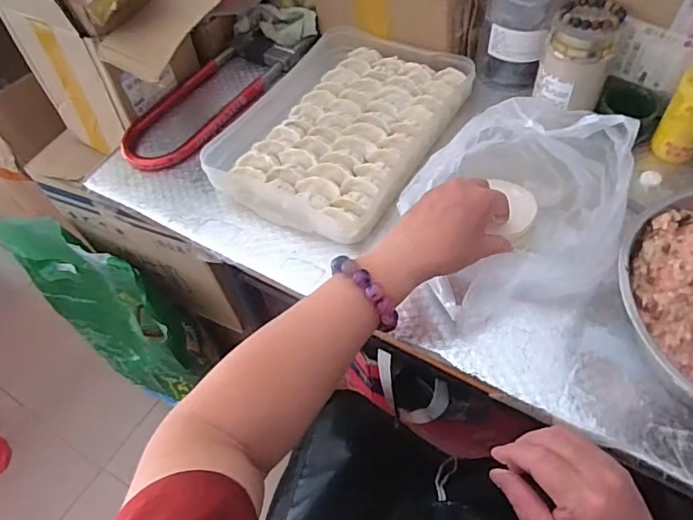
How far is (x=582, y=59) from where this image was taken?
0.535 m

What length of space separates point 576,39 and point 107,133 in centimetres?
60.5

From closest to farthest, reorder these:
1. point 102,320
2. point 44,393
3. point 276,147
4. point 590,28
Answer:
point 590,28 → point 276,147 → point 102,320 → point 44,393

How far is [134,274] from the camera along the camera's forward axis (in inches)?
31.25

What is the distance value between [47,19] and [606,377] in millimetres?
701

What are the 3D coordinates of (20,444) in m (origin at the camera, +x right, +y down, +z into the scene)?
(-0.753, 0.426, 1.184)

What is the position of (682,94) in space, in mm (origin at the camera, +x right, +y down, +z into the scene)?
(349, -172, 532)

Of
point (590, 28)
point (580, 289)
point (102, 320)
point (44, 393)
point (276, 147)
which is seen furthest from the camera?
point (44, 393)

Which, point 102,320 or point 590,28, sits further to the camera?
point 102,320

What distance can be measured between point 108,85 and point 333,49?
0.297 m

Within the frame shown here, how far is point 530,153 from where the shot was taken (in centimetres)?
51.3

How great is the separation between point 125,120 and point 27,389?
0.844m

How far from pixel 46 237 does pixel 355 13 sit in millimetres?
649

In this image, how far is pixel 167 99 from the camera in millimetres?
695

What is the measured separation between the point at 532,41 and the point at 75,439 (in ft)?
4.355

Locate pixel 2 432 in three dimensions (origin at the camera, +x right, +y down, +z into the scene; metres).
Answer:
(-0.783, 0.392, 1.164)

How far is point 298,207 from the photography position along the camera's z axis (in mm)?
542

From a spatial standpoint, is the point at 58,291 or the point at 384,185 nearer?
the point at 384,185

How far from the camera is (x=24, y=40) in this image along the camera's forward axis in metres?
0.682

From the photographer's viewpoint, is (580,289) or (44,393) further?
(44,393)

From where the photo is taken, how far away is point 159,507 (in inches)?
10.92

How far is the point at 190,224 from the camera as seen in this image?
22.76 inches

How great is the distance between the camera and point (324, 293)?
0.398 m
